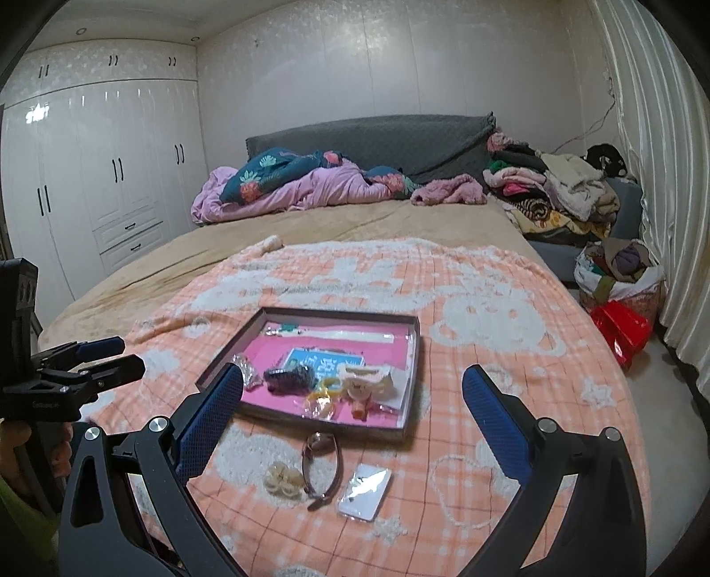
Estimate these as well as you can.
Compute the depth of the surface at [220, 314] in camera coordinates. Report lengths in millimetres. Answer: 541 millimetres
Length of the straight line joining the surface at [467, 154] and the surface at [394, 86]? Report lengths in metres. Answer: 0.846 metres
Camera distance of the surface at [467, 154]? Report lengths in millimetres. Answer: 1731 millimetres
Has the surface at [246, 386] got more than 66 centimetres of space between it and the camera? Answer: Nope
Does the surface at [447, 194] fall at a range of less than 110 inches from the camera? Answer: Yep
